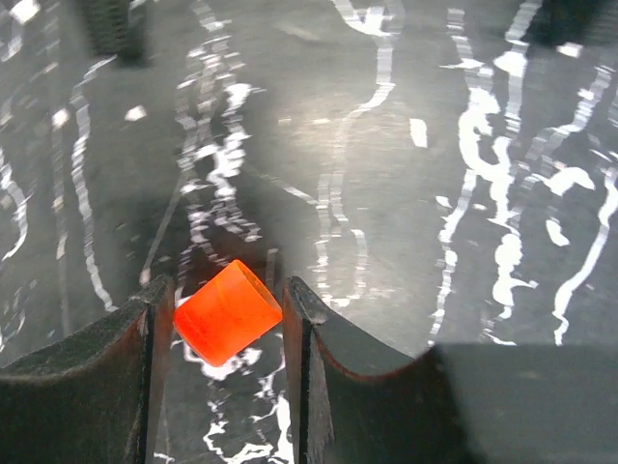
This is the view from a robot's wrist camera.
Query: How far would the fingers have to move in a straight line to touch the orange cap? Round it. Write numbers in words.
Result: one centimetre
